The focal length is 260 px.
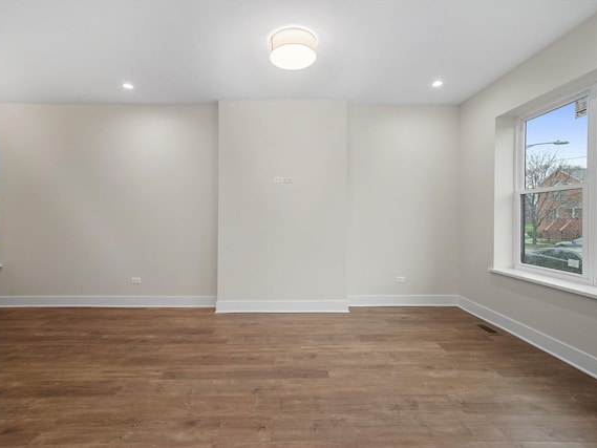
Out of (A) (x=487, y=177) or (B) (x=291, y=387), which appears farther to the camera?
(A) (x=487, y=177)

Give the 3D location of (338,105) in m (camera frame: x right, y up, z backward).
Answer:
(0.53, 1.61, -3.59)

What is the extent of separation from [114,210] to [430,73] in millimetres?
4456

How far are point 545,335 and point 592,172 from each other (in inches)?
60.2

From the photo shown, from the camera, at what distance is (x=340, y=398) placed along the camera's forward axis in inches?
72.6

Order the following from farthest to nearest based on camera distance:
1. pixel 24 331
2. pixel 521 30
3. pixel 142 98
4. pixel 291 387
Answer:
pixel 142 98 → pixel 24 331 → pixel 521 30 → pixel 291 387

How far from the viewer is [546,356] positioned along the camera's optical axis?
2464 millimetres

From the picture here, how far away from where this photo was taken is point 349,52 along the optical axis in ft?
8.51

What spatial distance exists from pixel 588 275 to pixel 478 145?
1.85m

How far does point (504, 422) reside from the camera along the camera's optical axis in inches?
65.3

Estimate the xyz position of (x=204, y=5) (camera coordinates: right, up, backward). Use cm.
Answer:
(-72, 166, -200)

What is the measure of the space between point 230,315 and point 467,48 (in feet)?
12.7

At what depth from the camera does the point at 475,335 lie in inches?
114

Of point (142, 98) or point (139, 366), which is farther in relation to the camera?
point (142, 98)

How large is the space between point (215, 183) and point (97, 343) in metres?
2.31

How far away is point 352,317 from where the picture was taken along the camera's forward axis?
339 centimetres

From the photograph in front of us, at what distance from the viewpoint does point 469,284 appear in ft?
12.0

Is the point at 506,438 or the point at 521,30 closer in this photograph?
the point at 506,438

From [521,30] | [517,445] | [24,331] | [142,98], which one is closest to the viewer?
[517,445]

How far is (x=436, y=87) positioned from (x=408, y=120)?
0.58 m

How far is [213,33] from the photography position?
229 centimetres

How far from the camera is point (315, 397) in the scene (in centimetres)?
185

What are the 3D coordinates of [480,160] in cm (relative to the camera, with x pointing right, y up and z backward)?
(234, 83, -348)
